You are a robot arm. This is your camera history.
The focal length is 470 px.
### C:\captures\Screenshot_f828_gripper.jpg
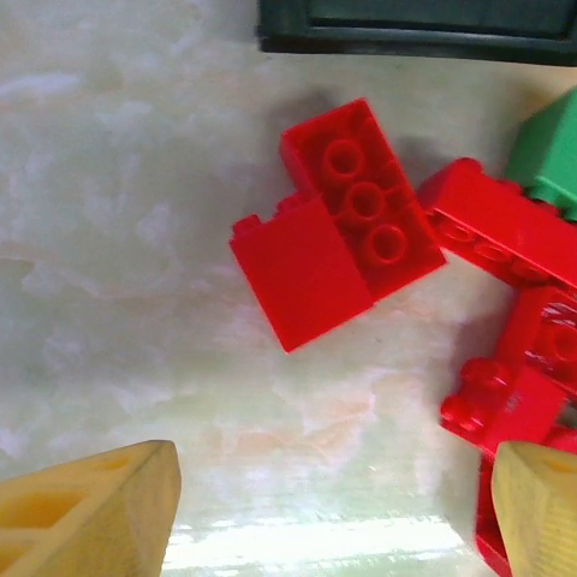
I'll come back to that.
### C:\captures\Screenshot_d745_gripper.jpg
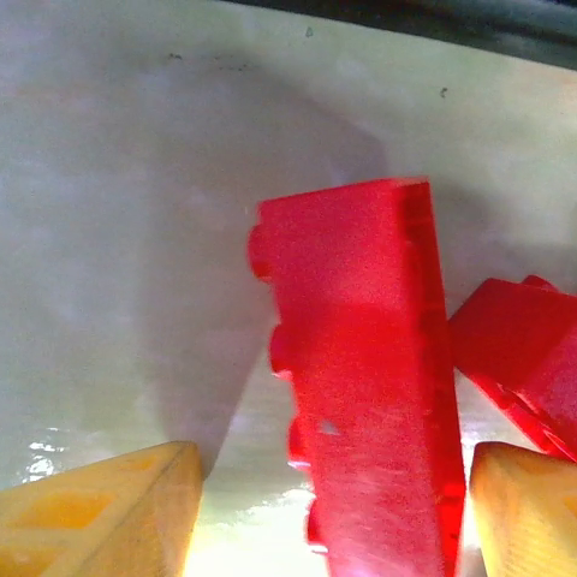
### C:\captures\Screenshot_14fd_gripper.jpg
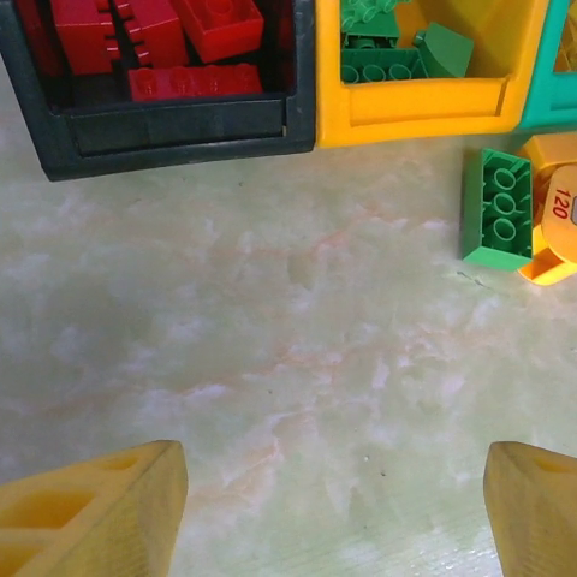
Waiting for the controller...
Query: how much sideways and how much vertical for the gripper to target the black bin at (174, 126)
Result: 7.2 cm to the left; 3.4 cm up
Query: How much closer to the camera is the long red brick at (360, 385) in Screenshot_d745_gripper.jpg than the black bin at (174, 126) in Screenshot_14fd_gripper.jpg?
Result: 13.5 cm
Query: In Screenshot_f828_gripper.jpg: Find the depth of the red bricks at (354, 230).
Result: 16.0 cm
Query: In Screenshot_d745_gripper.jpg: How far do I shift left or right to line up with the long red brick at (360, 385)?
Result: 0.4 cm to the right
